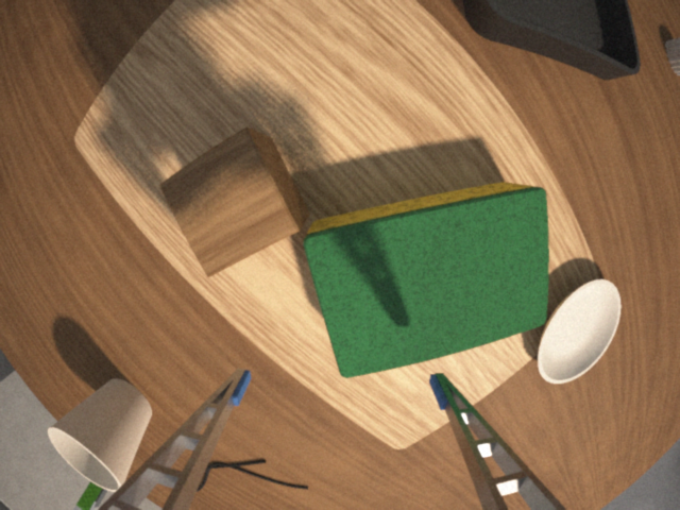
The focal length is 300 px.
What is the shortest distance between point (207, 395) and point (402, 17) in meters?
0.27

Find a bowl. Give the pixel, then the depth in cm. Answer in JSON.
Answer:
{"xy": [579, 332], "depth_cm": 17.1}

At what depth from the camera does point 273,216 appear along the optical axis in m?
0.11

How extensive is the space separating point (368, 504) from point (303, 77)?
355 mm

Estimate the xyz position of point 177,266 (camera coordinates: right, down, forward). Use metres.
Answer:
(-0.095, 0.007, 0.161)

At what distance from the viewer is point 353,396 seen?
18.6 cm

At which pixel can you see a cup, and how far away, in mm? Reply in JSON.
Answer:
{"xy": [103, 434], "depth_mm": 134}

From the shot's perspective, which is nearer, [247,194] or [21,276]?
[247,194]

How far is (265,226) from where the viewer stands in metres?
0.11

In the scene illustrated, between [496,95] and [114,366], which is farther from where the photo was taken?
[114,366]

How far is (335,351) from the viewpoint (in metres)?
0.13

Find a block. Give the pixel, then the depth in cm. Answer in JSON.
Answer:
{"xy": [235, 200], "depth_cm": 10.7}

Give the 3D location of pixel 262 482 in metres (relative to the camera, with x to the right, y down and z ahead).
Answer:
(-0.072, 0.212, 0.221)

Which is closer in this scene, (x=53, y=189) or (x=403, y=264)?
(x=403, y=264)

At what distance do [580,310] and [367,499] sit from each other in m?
0.25

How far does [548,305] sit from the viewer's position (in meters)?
0.17

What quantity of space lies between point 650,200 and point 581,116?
10.4 cm

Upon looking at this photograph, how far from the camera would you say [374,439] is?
0.655 ft

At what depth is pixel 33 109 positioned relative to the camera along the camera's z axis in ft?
0.42

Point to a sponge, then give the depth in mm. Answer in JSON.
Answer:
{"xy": [430, 275], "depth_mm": 122}

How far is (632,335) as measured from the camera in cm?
18.1
